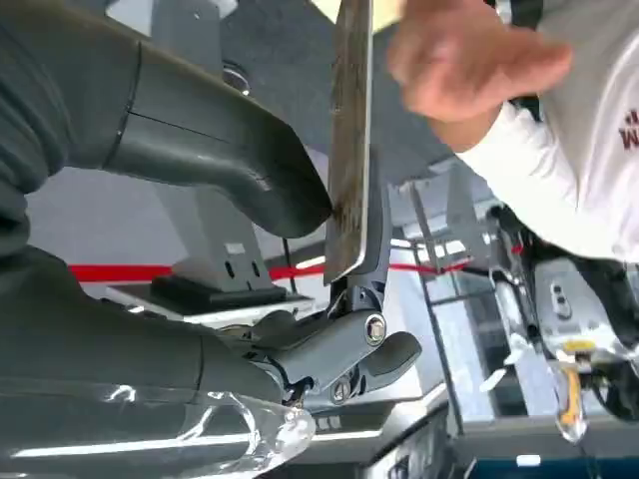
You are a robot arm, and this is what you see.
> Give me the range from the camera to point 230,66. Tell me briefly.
Around 5.8 ft.
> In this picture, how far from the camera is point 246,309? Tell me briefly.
It's about 3.5 ft away.
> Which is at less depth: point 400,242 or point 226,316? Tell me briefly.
Going with point 226,316.
